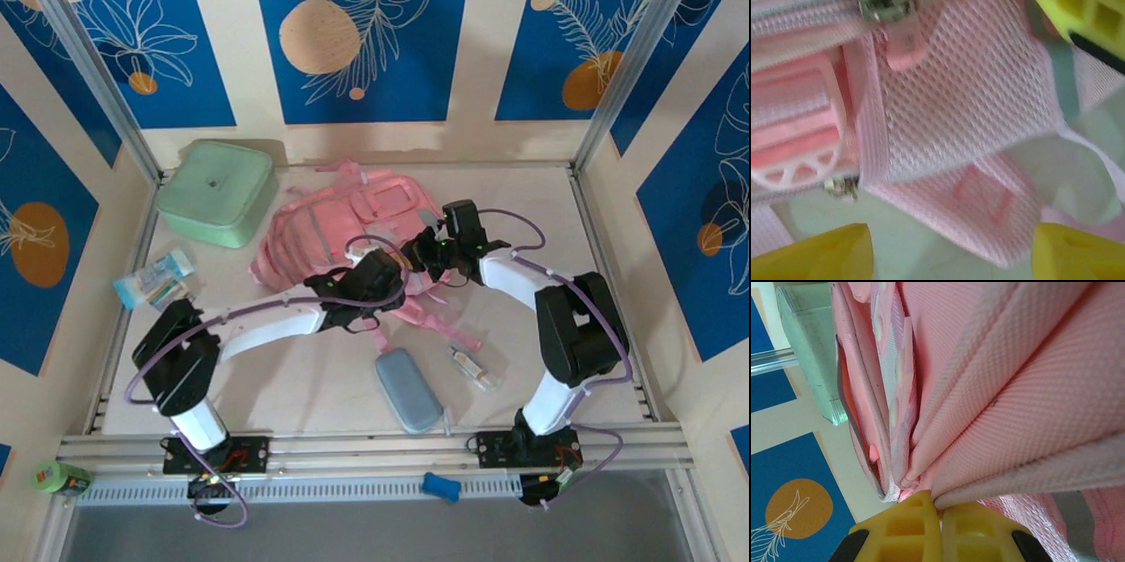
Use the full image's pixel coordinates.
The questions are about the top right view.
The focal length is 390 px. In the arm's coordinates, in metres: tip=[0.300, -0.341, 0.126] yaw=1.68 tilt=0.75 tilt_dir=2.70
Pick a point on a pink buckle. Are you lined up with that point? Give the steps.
Pink buckle: at (788, 130)
Spot straight below the gripper: (858, 206)
Offset right in the image ≈ -0.037 m
Offset up in the image ≈ 0.029 m
Image right, in the arm's axes = (cos(yaw), sin(yaw)) = (cos(1.68), sin(1.68)) = (-0.109, 0.994)
Image up, in the arm's axes = (-sin(yaw), cos(yaw)) = (-0.994, -0.109)
Move = offset right · image right + offset up · image up = -0.037 · (-0.109, 0.994) + 0.029 · (-0.994, -0.109) = (-0.025, -0.040) m
Target = tip + move = (0.300, -0.341) + (-0.025, -0.040) = (0.275, -0.381) m
Length of the move = √((-0.025)² + (-0.040)²) = 0.047 m
Lined up (within 0.02 m)? 0.047 ≥ 0.02, so no
